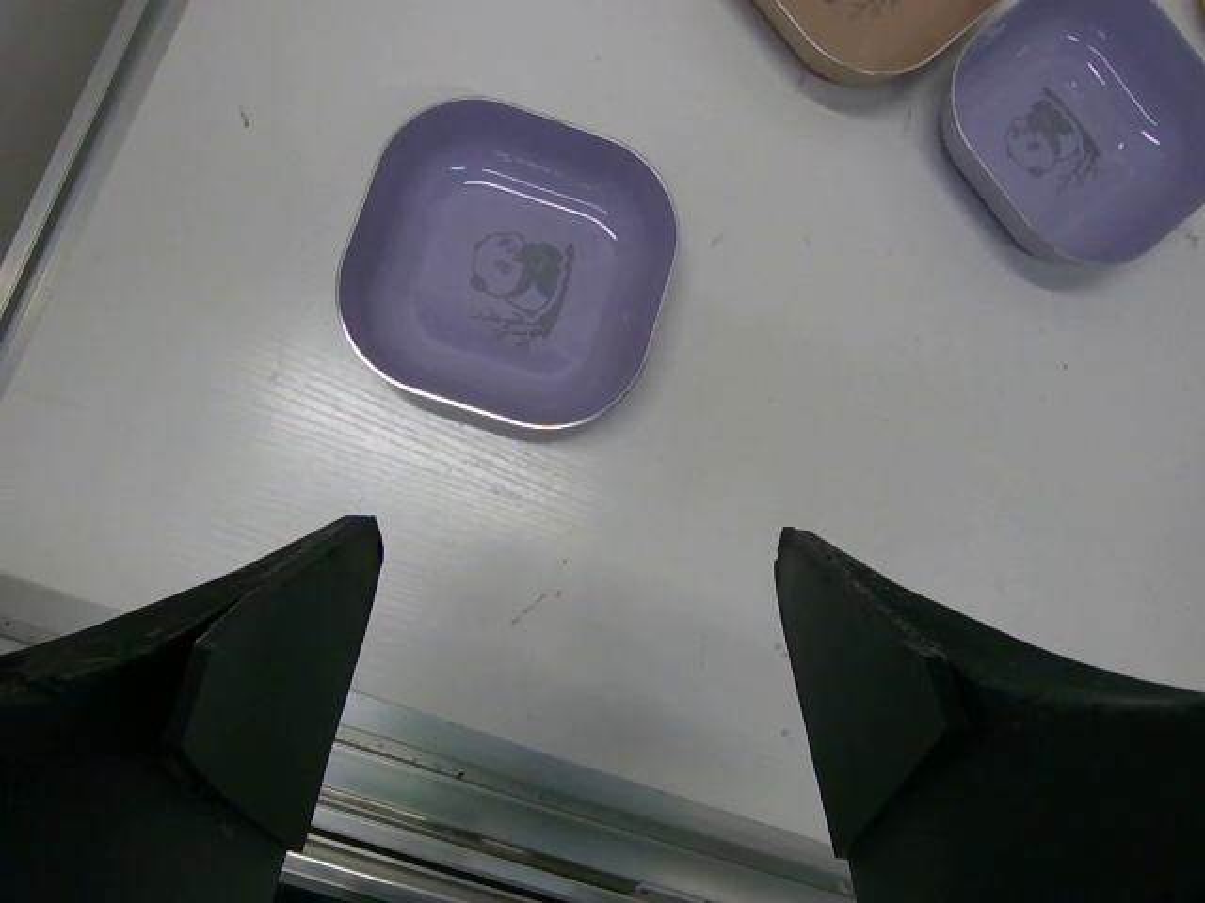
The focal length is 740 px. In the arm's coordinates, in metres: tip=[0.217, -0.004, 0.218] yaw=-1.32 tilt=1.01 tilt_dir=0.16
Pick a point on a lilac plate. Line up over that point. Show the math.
Lilac plate: pixel (503, 273)
Spot straight below the gripper: (529, 545)
Error right in the picture ~ -0.016 m
Error up in the picture ~ 0.132 m
Picture right, in the arm's axes = (cos(yaw), sin(yaw)) = (cos(-1.32), sin(-1.32)) = (0.248, -0.969)
Picture up, in the arm's axes = (-sin(yaw), cos(yaw)) = (0.969, 0.248)
Move = error right * picture right + error up * picture up = -0.016 * (0.248, -0.969) + 0.132 * (0.969, 0.248) = (0.124, 0.048) m
Target = tip + move = (0.217, -0.004) + (0.124, 0.048) = (0.341, 0.044) m
Distance to move = sqrt(0.124**2 + 0.048**2) = 0.133 m
Lined up before moving (within 0.02 m)? 0.133 >= 0.02, so no
